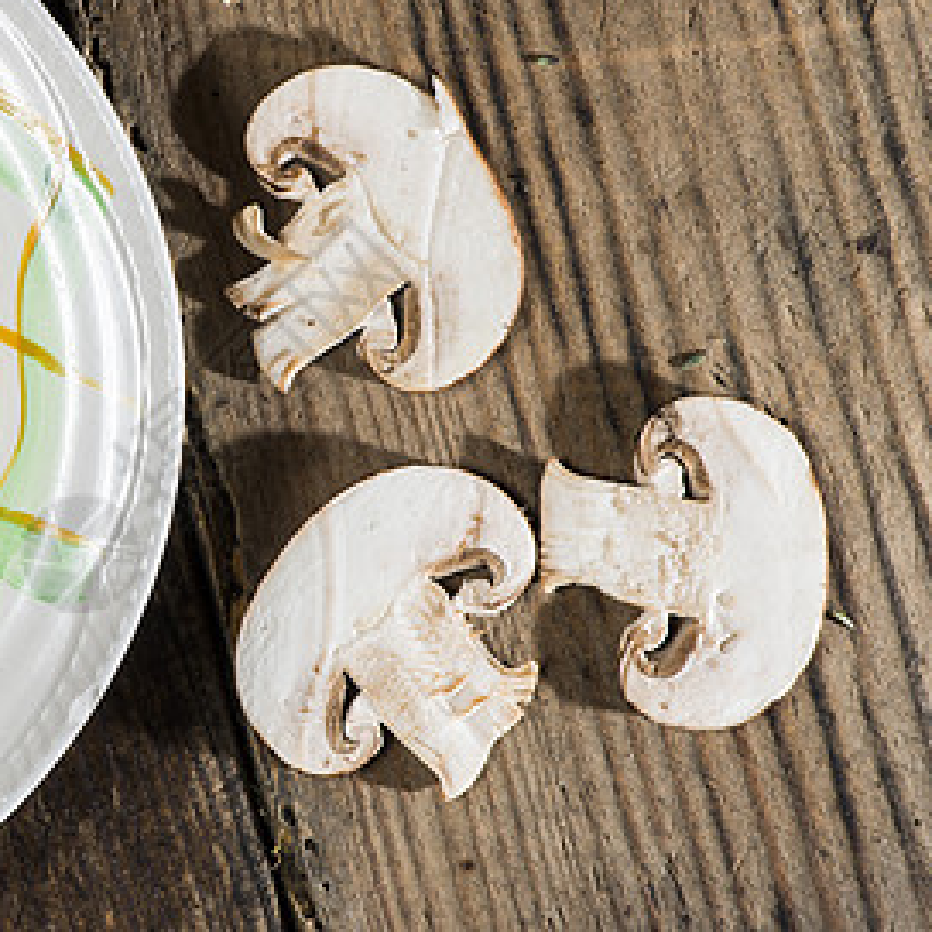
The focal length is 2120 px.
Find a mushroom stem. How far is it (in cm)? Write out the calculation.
Position in the image: (433, 687)
Endpoints: (382, 615), (488, 752)
Span in the image = sqrt((488 - 382)**2 + (752 - 615)**2) = 173 px
Actual span ~ 3.1 cm
Distance = focal length * actual span / span in the image = 2120 * 3.1 / 173 = 38.0 cm
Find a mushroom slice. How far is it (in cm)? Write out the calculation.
Position in the image: (700, 560)
Endpoints: (673, 406), (731, 724)
Span in the image = sqrt((731 - 673)**2 + (724 - 406)**2) = 323 px
Actual span ~ 5.8 cm
Distance = focal length * actual span / span in the image = 2120 * 5.8 / 323 = 38.1 cm
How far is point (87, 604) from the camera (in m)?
0.370
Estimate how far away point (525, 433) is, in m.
0.384
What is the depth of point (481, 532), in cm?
37.9
